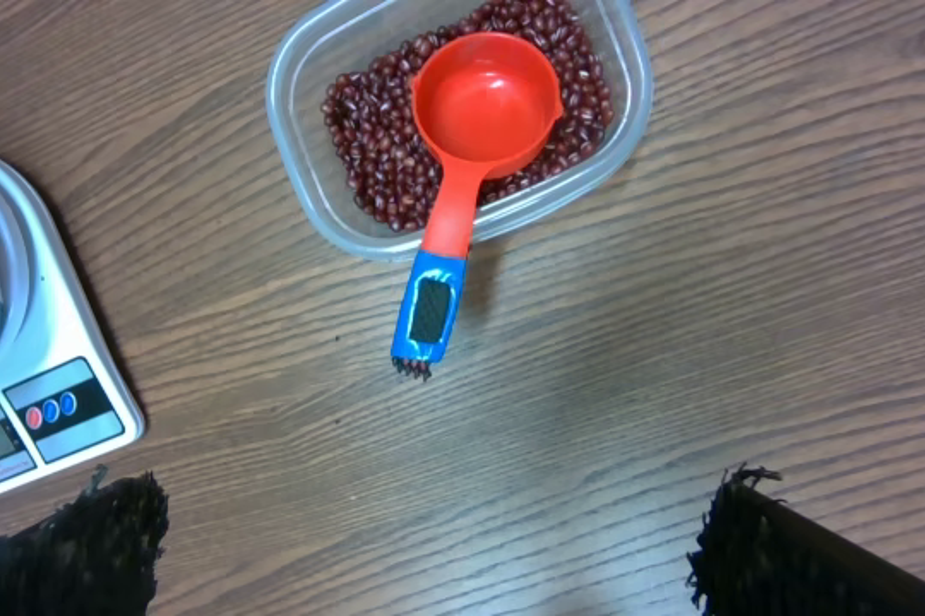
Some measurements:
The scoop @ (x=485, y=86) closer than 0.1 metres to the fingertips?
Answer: No
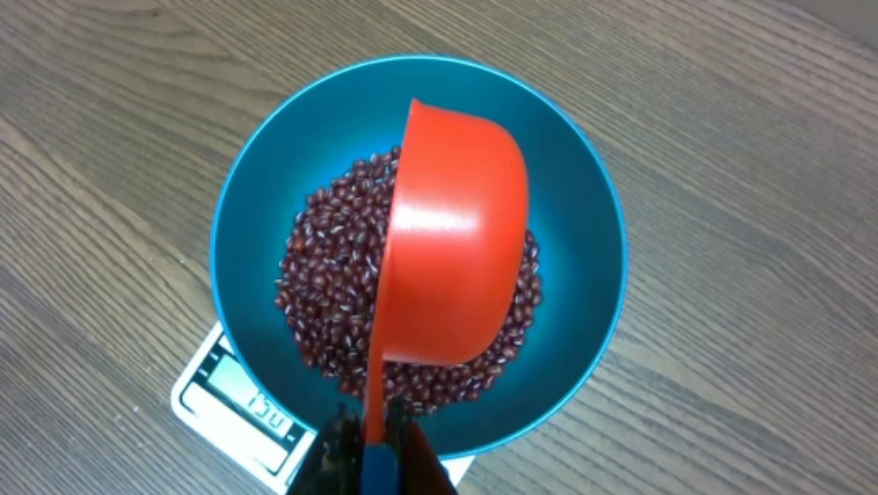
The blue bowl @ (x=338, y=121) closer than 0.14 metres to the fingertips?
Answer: No
